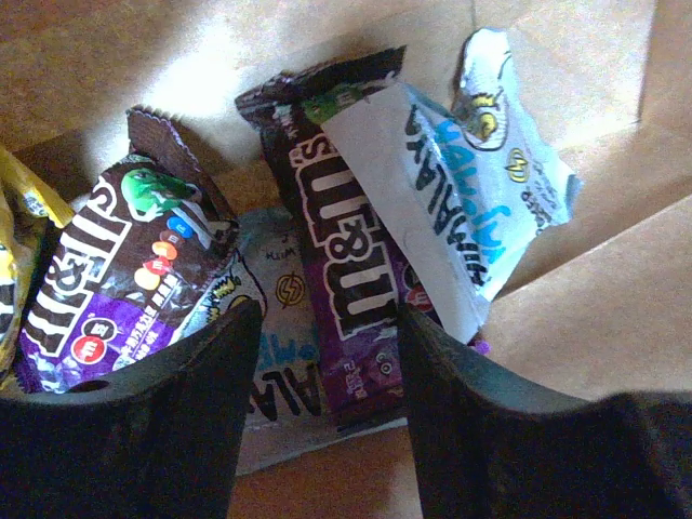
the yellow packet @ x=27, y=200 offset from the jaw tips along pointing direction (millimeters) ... 11
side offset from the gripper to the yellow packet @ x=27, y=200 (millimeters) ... left: 96
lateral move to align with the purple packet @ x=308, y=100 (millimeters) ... left: 14
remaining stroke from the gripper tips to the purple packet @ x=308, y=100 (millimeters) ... 53
